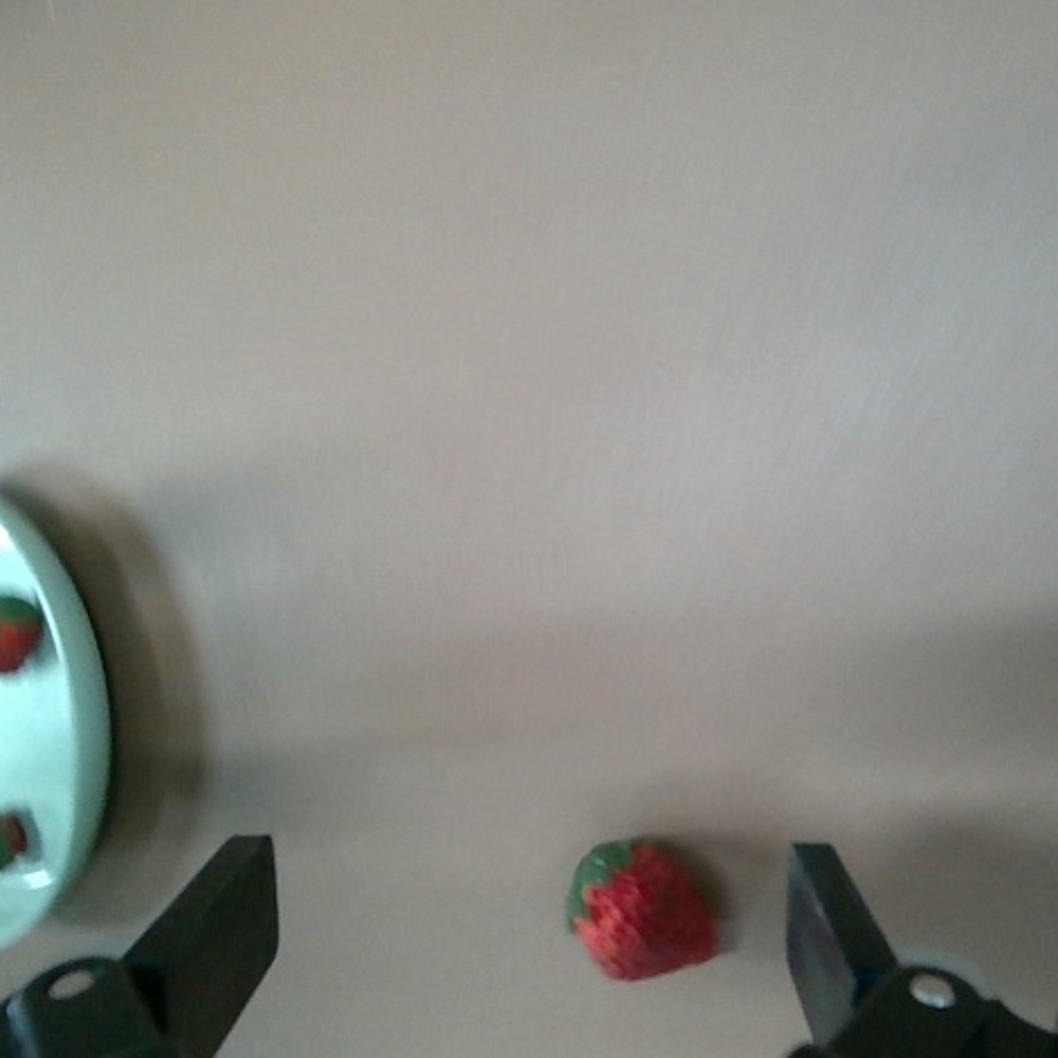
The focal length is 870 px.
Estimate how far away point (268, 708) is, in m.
0.302
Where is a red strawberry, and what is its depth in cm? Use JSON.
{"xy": [639, 910], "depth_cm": 21.9}
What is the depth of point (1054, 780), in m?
0.187
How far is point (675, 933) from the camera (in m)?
0.221
